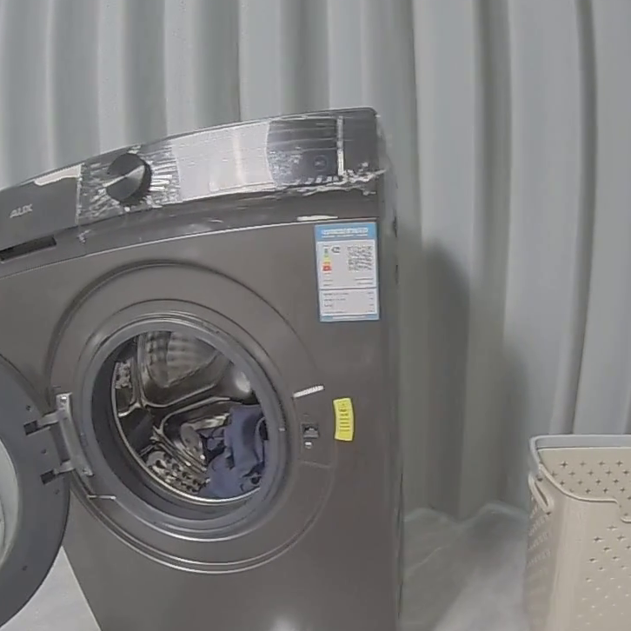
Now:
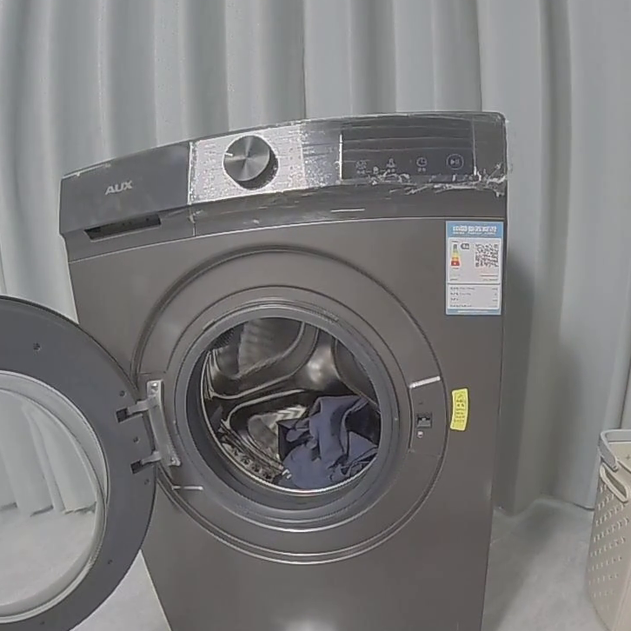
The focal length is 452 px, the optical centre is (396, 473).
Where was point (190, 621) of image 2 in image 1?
[119, 627]
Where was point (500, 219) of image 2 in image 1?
[372, 220]
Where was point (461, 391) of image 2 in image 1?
[343, 400]
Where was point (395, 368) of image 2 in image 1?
[278, 378]
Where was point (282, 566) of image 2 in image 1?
[193, 575]
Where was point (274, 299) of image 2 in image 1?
[160, 312]
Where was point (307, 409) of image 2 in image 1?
[224, 418]
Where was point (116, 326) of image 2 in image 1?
[24, 343]
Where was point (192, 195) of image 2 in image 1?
[80, 215]
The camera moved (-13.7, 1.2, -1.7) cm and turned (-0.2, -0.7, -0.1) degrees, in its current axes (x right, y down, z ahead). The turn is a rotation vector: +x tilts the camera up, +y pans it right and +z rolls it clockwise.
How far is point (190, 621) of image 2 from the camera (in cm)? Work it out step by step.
Same point in image 1: (119, 627)
Lens distortion: too large to triangulate
Depth ~ 78.1 cm
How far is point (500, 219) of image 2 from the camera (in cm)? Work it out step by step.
Same point in image 1: (372, 220)
Lens distortion: too large to triangulate
Depth ~ 47.0 cm
